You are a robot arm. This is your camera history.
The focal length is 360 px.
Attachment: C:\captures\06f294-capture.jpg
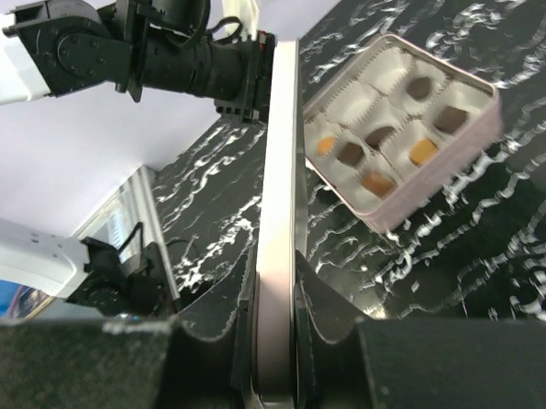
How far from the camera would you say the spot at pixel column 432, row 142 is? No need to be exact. Depth: 39 centimetres.
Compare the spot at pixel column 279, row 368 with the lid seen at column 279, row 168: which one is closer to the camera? The spot at pixel column 279, row 368, by the look of it.
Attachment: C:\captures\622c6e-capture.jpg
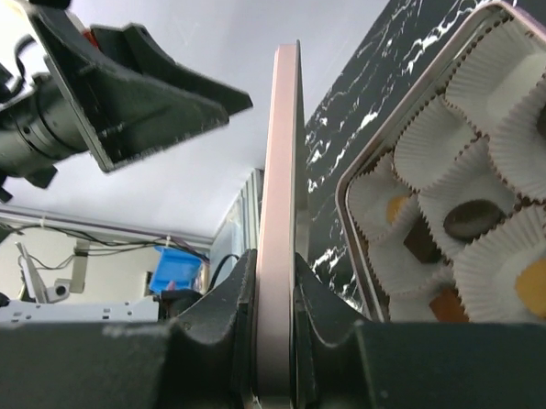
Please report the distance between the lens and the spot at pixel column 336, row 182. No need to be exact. Somewhere near 43 centimetres.
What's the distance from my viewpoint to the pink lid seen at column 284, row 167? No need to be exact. I'd estimate 13 centimetres.
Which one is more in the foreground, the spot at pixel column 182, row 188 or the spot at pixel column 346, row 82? The spot at pixel column 346, row 82 is in front.
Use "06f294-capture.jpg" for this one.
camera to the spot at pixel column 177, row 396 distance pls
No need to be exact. The camera is 4 centimetres from the spot at pixel column 177, row 396.
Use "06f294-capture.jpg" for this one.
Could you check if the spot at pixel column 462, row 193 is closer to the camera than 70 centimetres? yes
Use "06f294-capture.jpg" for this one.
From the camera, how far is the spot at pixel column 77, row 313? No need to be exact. Looks like 69 centimetres.
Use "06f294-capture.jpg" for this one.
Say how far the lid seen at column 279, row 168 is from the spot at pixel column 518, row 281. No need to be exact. 30 centimetres
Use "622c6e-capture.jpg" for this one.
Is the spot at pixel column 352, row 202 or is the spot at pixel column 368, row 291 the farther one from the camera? I'd go with the spot at pixel column 352, row 202.
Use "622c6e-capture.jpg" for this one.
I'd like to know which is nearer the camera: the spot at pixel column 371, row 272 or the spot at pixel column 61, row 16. Closer: the spot at pixel column 61, row 16
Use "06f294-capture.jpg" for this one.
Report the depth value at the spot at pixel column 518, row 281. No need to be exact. About 32 centimetres from the camera.
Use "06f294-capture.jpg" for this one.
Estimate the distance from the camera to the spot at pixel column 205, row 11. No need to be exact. The camera is 32 centimetres from the spot at pixel column 205, row 11.
